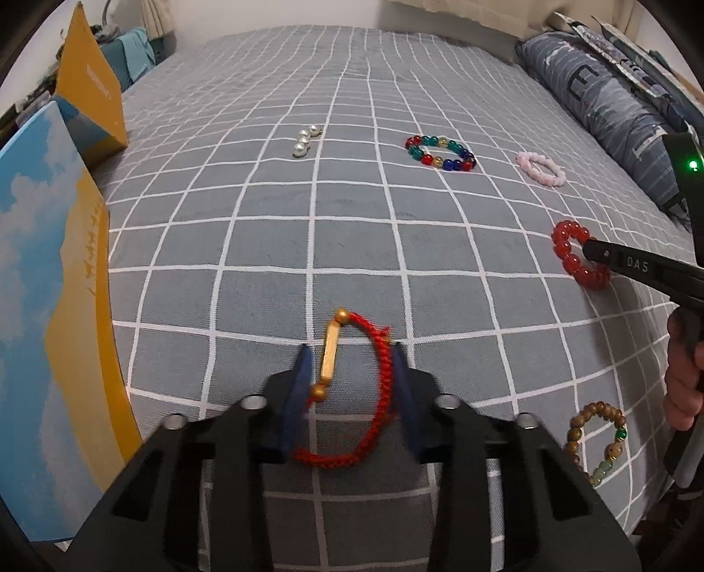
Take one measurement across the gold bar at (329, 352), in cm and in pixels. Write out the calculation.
Physical size ≈ 3.0 cm
Opposite edges: (324, 385), (334, 320)
Size in pixels = sqrt((334 - 324)^2 + (385 - 320)^2) = 66 px
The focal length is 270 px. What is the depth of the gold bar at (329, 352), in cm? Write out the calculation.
Depth = focal length * physical size / size in pixels = 270 * 3.0 / 66 = 12.3 cm
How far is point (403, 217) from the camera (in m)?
0.17
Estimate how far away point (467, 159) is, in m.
0.22
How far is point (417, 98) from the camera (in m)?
0.33
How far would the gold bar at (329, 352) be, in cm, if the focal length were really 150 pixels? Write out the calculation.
Depth = focal length * physical size / size in pixels = 150 * 3.0 / 66 = 6.8 cm
